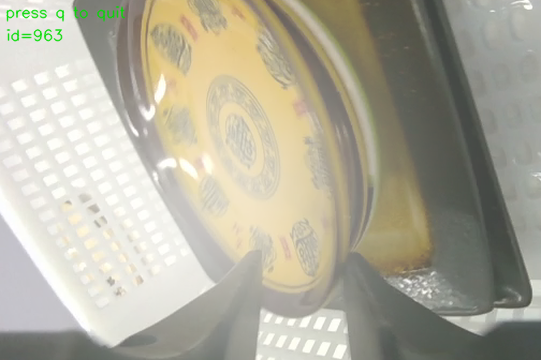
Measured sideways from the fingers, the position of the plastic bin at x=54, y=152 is 16.6 cm to the left.
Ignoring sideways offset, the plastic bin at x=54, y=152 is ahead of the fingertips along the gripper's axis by 13.0 cm.
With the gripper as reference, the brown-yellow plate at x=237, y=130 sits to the left.
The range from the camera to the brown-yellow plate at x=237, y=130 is 17.5 cm.
